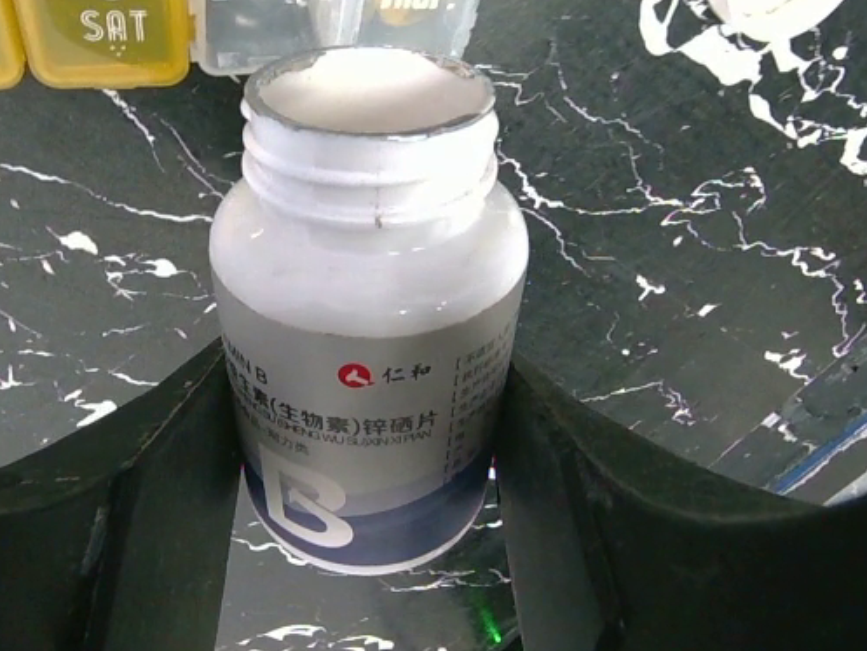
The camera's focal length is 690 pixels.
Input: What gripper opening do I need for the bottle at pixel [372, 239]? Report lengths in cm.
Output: 4.5 cm
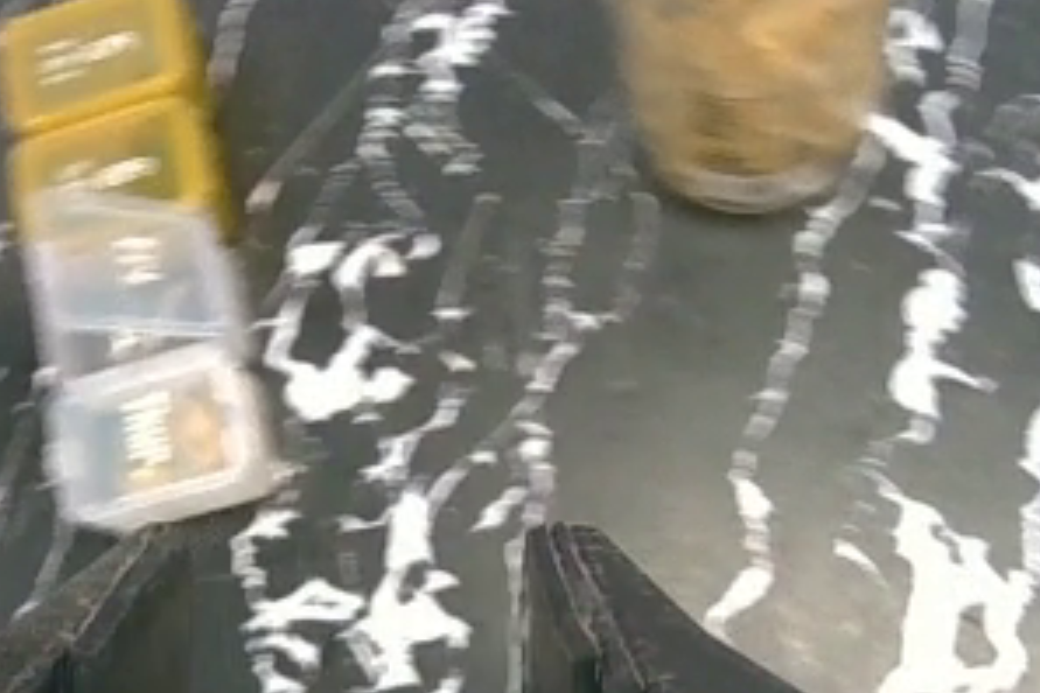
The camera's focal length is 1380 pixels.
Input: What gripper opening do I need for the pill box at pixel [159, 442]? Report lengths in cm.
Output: 3.1 cm
